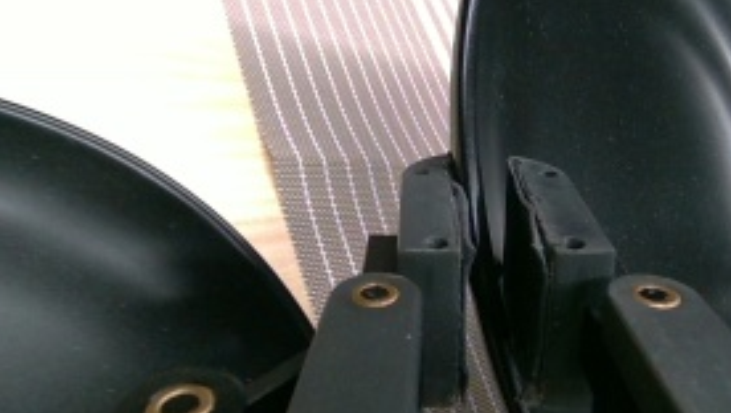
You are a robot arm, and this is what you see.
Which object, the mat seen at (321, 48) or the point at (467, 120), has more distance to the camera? the mat seen at (321, 48)
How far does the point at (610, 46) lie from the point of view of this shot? 7.3 inches
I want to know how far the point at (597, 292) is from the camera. 3.0 inches
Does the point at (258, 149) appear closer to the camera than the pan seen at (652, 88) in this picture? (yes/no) no
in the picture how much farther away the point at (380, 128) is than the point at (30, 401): 5.7 inches
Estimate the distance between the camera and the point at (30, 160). 6.0 inches
